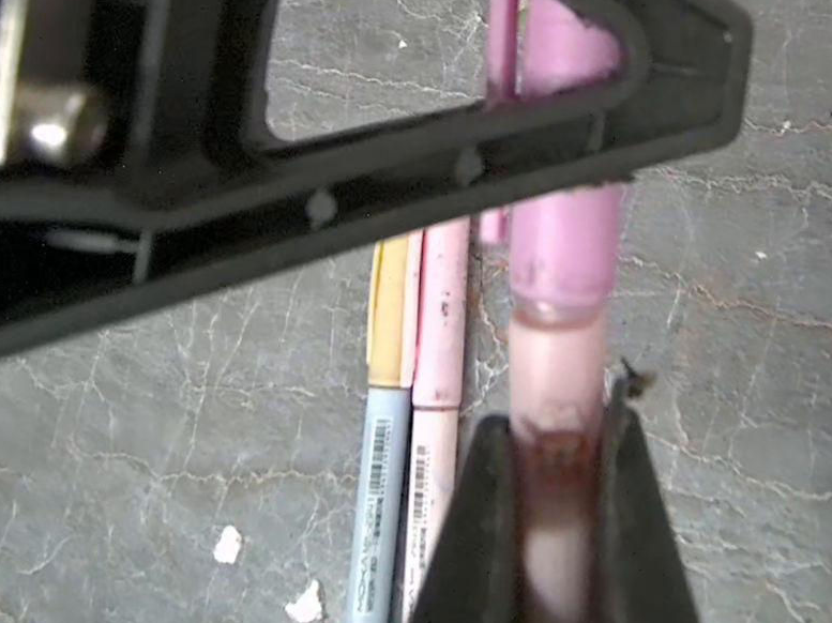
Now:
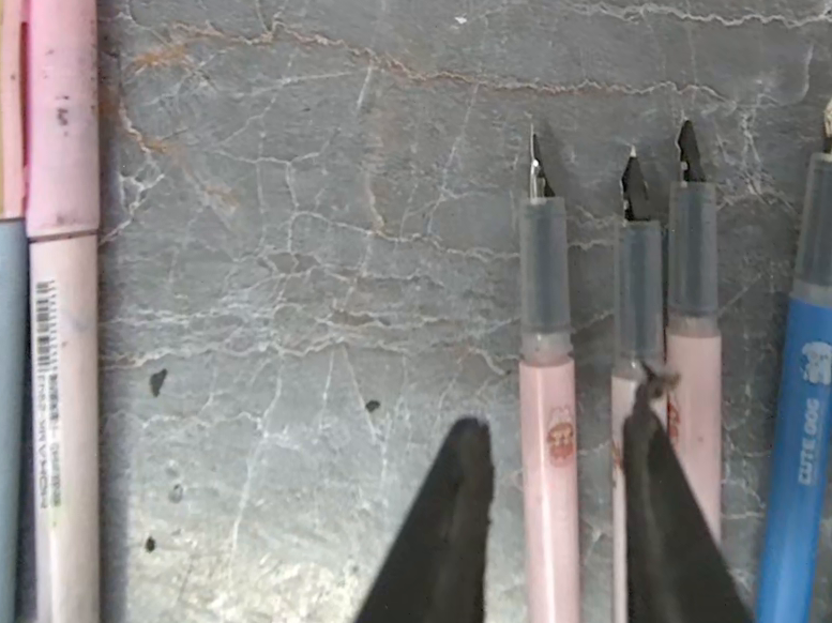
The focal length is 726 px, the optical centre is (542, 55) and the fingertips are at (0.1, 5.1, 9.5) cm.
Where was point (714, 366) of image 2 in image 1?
out of view
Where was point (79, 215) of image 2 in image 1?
[449, 393]
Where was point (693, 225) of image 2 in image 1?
out of view
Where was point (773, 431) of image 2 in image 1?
out of view
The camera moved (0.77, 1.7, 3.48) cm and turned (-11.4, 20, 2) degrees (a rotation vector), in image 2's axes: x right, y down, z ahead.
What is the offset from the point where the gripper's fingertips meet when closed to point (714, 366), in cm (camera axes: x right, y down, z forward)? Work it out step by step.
Same point in image 1: out of view, so can't triangulate
Depth by eye: about 15.6 cm
Right of the camera: about 3.7 cm
Down from the camera: about 6.3 cm
Offset = (right, down, depth) - fingertips = (3.7, 6.3, 15.6) - (0.1, 5.1, 9.5) = (3.6, 1.2, 6.1) cm
Would closing now pinch that exact spot? no
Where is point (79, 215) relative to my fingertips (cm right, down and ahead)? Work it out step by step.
Same point in image 1: (449, 393)
Lens distortion: small
With the camera's turn undone = (449, 393) rotated by (11.4, -20, -2) degrees = (195, 263)
Shift in x = 195 - 79 = 116 px
Pixels from centre = 195 - 542 = -347 px
Depth = (focal length * move right - pixels from centre * move ahead) / shift = (726 * 0.77 - (-347) * 3.48) / 116 = (559.02 - (-1207.56)) / 116 = 1766.58 / 116 = 15.2 cm
Right of the camera: about -9.7 cm
Down from the camera: about 3.2 cm
Offset = (right, down, depth) - fingertips = (-9.7, 3.2, 15.2) - (0.1, 5.1, 9.5) = (-9.8, -1.9, 5.7) cm
Would closing now pinch that exact spot? no
